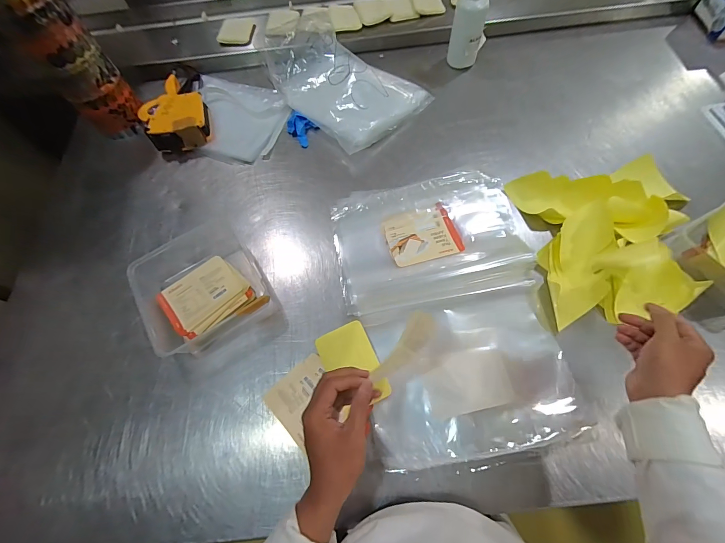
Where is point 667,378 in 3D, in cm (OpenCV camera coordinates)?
(32.9, 11.5, 34.6)

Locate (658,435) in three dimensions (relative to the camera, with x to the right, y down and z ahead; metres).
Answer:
(0.298, 0.166, 0.323)

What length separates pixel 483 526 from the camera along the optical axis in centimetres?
38.1

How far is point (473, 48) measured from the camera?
76.3cm

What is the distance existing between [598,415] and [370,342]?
1.173 feet

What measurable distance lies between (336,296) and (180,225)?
367 mm

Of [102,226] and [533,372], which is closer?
[533,372]

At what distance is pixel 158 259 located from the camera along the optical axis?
0.597 metres

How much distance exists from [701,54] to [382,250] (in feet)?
3.280

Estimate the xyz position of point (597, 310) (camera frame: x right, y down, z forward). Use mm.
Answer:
(397, 66, 542)

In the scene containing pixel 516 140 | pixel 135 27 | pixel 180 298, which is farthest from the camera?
pixel 135 27

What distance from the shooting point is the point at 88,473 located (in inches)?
19.53

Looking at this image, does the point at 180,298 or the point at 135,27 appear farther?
the point at 135,27

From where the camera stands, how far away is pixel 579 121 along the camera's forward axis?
0.747 m

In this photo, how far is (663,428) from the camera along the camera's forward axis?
32.1 centimetres

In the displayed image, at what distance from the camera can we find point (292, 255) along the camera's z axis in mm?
625

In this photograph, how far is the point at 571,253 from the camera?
576mm

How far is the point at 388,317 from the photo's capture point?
546mm

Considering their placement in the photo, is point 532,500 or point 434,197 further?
point 434,197

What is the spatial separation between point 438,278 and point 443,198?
0.172 metres

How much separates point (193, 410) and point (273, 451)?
147 millimetres

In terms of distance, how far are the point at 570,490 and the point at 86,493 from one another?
0.709m

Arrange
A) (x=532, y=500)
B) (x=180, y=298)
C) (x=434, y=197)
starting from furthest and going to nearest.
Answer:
(x=434, y=197) > (x=180, y=298) > (x=532, y=500)
